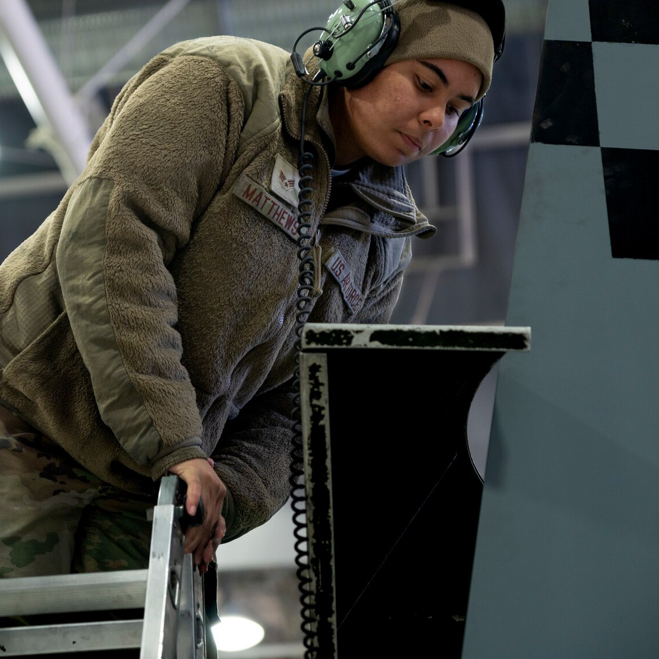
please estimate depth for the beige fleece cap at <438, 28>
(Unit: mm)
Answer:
The beige fleece cap at <438, 28> sits 1877 mm from the camera.
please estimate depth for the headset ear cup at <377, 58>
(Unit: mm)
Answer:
The headset ear cup at <377, 58> sits 1880 mm from the camera.
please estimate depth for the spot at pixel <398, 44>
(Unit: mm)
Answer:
The spot at pixel <398, 44> sits 1893 mm from the camera.
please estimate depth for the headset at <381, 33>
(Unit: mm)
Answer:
The headset at <381, 33> sits 1865 mm from the camera.
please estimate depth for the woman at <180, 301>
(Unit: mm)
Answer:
The woman at <180, 301> sits 1872 mm from the camera.
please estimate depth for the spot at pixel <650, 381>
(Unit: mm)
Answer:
The spot at pixel <650, 381> sits 1539 mm from the camera.
